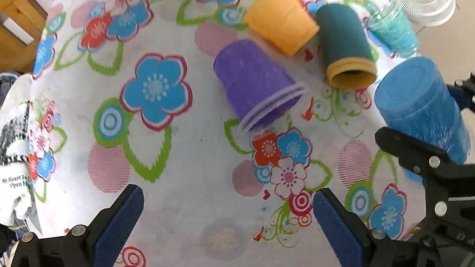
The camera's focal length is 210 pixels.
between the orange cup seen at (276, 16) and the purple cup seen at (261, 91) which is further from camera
orange cup
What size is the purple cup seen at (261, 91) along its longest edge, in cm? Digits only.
9.1
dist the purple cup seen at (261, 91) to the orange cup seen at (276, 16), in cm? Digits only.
9.9
